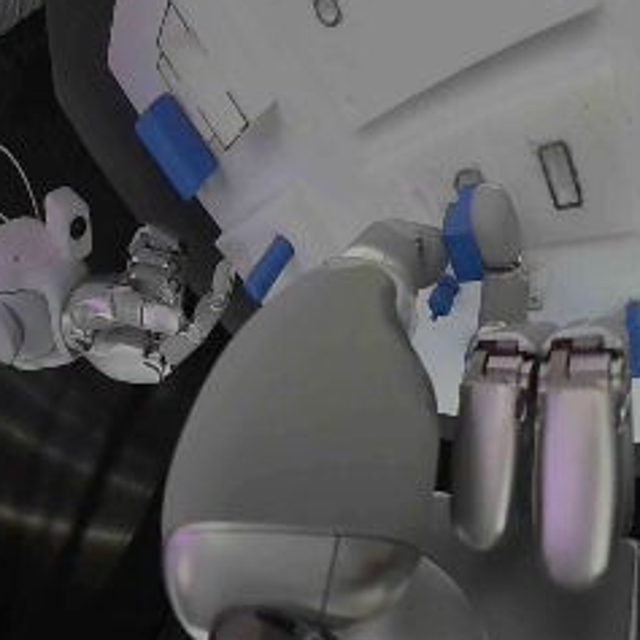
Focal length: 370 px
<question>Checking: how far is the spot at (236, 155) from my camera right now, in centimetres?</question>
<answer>23.8 centimetres</answer>
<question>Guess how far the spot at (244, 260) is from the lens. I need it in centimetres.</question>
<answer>31.2 centimetres</answer>
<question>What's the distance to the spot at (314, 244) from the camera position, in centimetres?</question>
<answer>22.8 centimetres</answer>
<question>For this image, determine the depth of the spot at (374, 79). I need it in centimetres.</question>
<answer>12.3 centimetres</answer>
